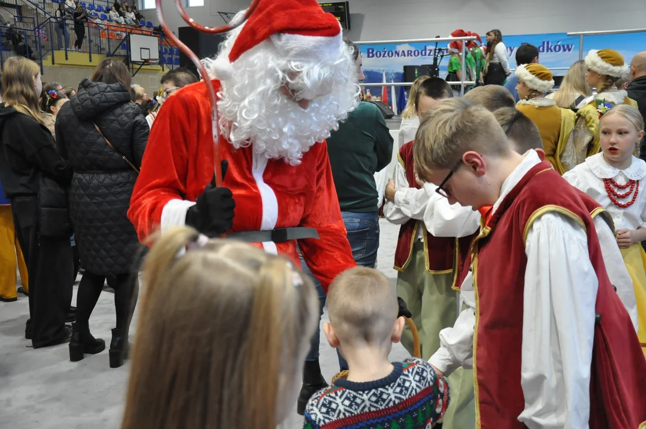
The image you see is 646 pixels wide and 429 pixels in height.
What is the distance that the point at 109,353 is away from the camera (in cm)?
336

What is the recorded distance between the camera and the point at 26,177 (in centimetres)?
372

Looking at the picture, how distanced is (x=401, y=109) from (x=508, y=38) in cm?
529

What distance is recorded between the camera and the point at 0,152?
373 centimetres

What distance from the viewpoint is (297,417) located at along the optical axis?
2.77 metres

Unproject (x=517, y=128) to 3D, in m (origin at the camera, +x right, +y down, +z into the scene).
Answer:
(0.62, -0.27, 1.91)

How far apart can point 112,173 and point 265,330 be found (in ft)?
8.90

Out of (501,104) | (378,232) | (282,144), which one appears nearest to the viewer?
(282,144)

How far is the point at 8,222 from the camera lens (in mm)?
4550

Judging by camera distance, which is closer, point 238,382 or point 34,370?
point 238,382

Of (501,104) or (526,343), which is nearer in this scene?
(526,343)

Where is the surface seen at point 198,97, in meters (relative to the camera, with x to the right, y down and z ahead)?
(-0.36, -0.34, 1.76)

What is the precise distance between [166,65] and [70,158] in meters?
15.0

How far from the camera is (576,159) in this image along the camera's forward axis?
143 inches

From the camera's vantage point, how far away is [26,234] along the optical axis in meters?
3.79

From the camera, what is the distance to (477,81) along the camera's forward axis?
765 cm

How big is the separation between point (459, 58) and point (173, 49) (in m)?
12.0

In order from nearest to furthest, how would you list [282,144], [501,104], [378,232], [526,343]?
[526,343] < [282,144] < [501,104] < [378,232]

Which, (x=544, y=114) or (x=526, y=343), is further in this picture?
(x=544, y=114)

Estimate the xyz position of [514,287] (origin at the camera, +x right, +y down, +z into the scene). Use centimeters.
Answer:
(44, 17, 139)

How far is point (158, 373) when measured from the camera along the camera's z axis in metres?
0.80

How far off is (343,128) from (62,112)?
5.06 feet

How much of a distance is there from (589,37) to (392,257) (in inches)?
367
